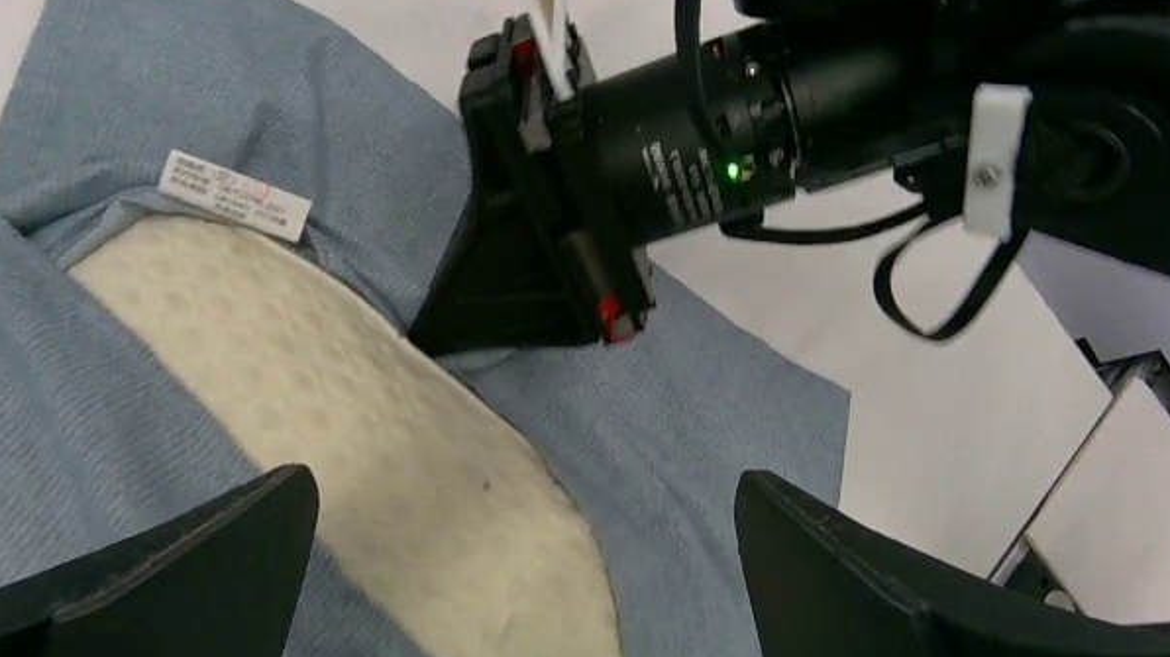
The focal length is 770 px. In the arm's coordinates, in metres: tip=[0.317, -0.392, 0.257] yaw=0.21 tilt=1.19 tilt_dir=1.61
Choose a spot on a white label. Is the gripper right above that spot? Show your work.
White label: pixel (236, 191)
Going straight down, the gripper lands at: (384, 543)
Gap right in the picture ≈ -0.065 m
Gap up in the picture ≈ 0.131 m
Picture right, in the arm's axes = (cos(yaw), sin(yaw)) = (cos(0.21), sin(0.21)) = (0.978, 0.208)
Picture up, in the arm's axes = (-sin(yaw), cos(yaw)) = (-0.208, 0.978)
Move = gap right × picture right + gap up × picture up = -0.065 × (0.978, 0.208) + 0.131 × (-0.208, 0.978) = (-0.091, 0.115) m
New position = tip + move = (0.317, -0.392) + (-0.091, 0.115) = (0.226, -0.277) m
Distance to move = √((-0.091)² + 0.115²) = 0.147 m
Lined up (within 0.02 m)? 0.147 ≥ 0.02, so no
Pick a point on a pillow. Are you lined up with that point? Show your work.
Pillow: pixel (375, 452)
Going straight down, the gripper lands at: (384, 543)
Gap right in the picture ≈ -0.005 m
Gap up in the picture ≈ 0.034 m
Picture right, in the arm's axes = (cos(yaw), sin(yaw)) = (cos(0.21), sin(0.21)) = (0.978, 0.208)
Picture up, in the arm's axes = (-sin(yaw), cos(yaw)) = (-0.208, 0.978)
Move = gap right × picture right + gap up × picture up = -0.005 × (0.978, 0.208) + 0.034 × (-0.208, 0.978) = (-0.012, 0.032) m
New position = tip + move = (0.317, -0.392) + (-0.012, 0.032) = (0.305, -0.360) m
Distance to move = √((-0.012)² + 0.032²) = 0.034 m
Lined up (within 0.02 m)? 0.034 ≥ 0.02, so no
